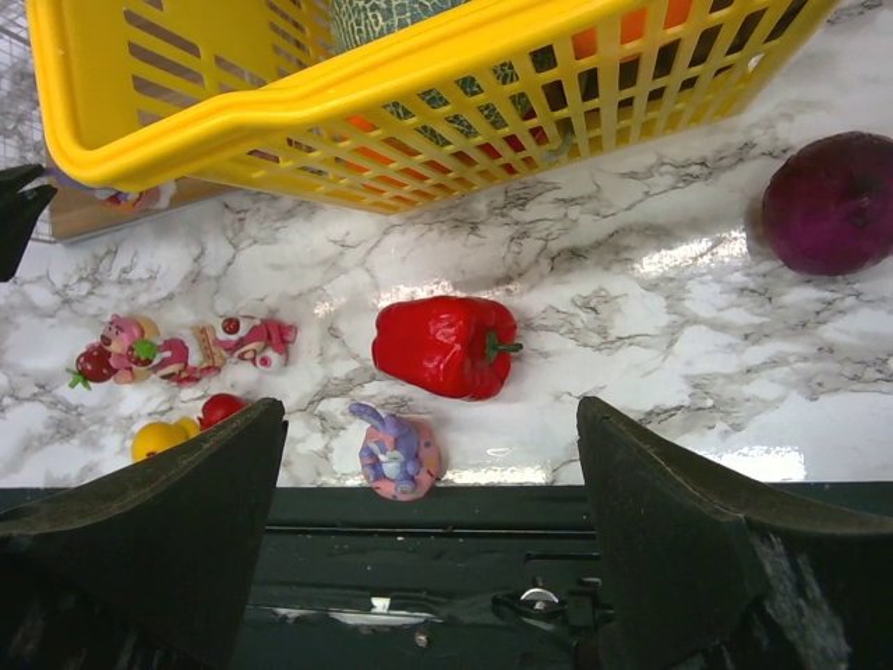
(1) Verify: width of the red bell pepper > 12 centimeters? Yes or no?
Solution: no
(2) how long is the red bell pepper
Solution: I'd say 9.0 centimeters.
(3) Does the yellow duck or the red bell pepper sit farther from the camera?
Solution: Farther: the yellow duck
